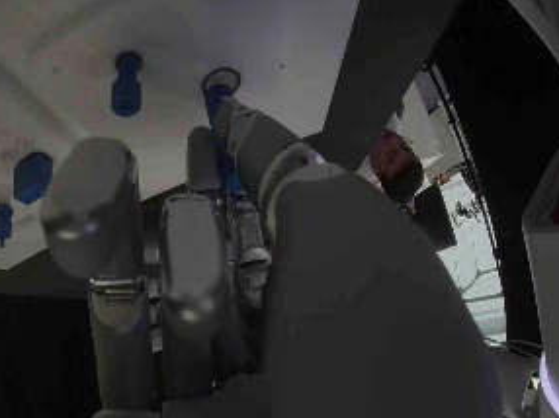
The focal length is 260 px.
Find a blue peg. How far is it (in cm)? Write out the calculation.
Position in the image: (129, 84)
Edge pixels: (126, 51), (126, 118)
Apparent size = 118 - 51 = 67 px
True size ≈ 2.4 cm
Distance from the camera = focal length · true size / apparent size = 260 · 2.4 / 67 = 9.3 cm
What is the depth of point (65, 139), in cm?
11.4
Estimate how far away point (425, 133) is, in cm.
174.2
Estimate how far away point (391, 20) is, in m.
0.151
